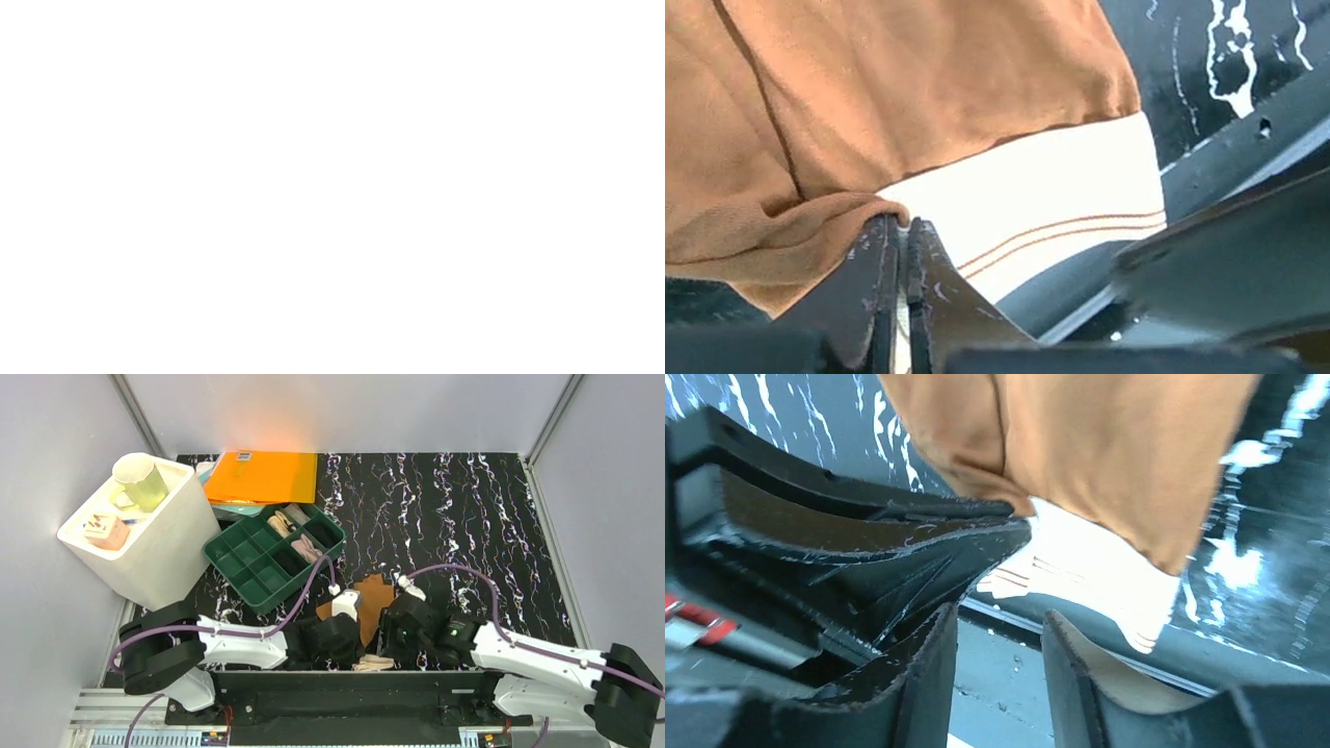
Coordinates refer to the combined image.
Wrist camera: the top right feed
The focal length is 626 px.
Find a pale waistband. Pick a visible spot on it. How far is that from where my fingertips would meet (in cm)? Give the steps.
Where the fingertips would meet: at (907, 237), depth ≈ 14.9 cm
Pale waistband: at (1041, 200), depth ≈ 16.6 cm
Forward = object depth − fingertip depth = 16.6 − 14.9 = 1.7 cm
Right of the fingertips ≈ 3.6 cm
Down from the fingertips ≈ -0.7 cm
Distance = √(forward² + right² + down²) = √(1.7² + 3.6² + (-0.7)²) = 4.0 cm
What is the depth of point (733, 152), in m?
0.13
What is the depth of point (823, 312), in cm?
8.9
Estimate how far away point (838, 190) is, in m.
0.15
